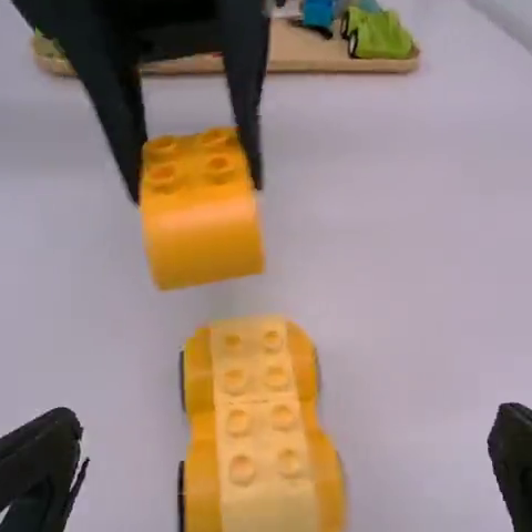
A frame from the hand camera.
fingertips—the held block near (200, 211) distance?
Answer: 6.1 cm
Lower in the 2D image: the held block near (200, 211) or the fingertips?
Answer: the fingertips
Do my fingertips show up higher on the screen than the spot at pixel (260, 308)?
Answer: no
